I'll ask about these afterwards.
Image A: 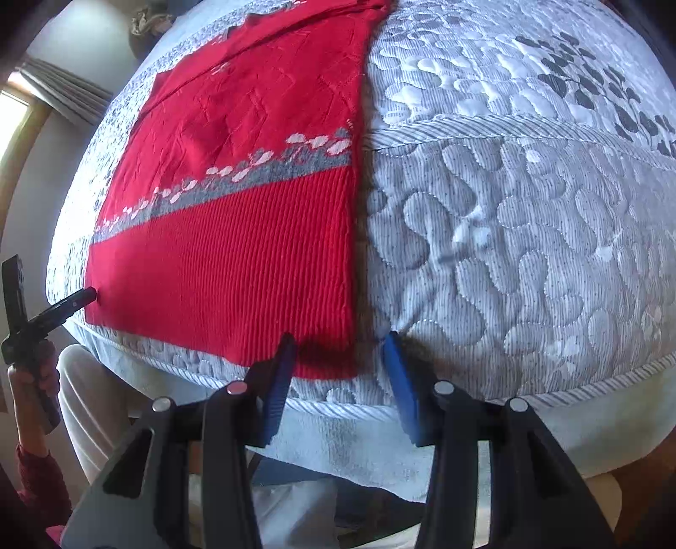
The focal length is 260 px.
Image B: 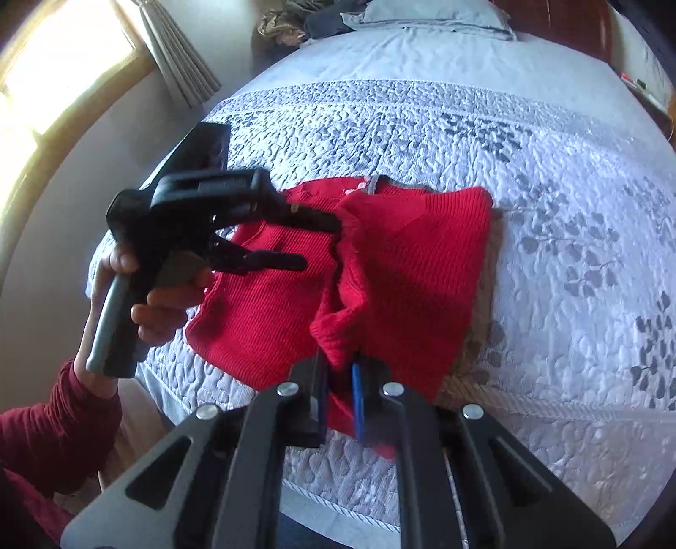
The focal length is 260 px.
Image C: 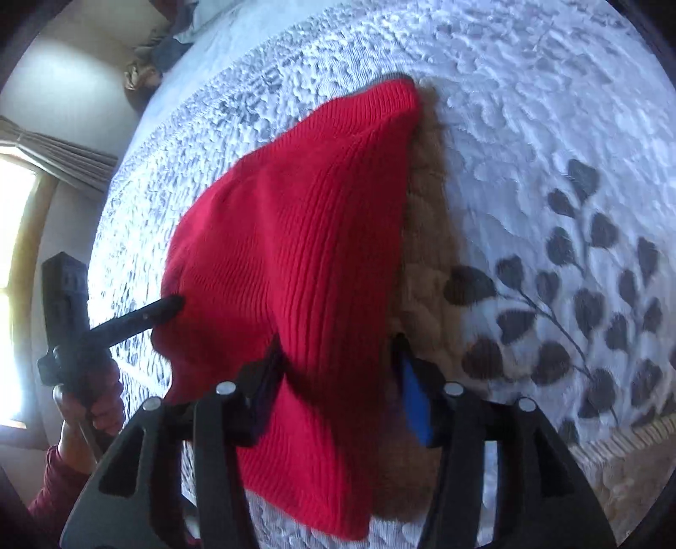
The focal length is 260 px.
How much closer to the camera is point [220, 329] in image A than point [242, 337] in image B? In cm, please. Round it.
11 cm.

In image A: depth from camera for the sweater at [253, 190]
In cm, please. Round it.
About 16 cm.

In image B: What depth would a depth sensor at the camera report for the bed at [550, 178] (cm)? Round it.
About 28 cm.

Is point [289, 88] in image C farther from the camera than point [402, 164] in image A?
Yes.

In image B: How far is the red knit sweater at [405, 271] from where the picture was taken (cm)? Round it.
About 23 cm.

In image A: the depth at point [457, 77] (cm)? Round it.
About 13 cm.

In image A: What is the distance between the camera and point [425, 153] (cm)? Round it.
About 13 cm.

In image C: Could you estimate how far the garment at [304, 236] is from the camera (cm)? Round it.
About 11 cm.

